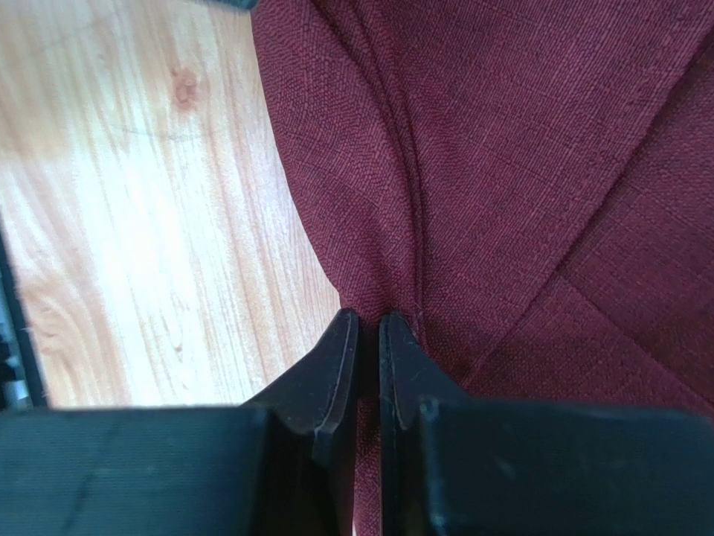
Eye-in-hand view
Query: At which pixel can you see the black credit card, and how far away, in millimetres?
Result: The camera can't see the black credit card from here.
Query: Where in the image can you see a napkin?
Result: x=624, y=224
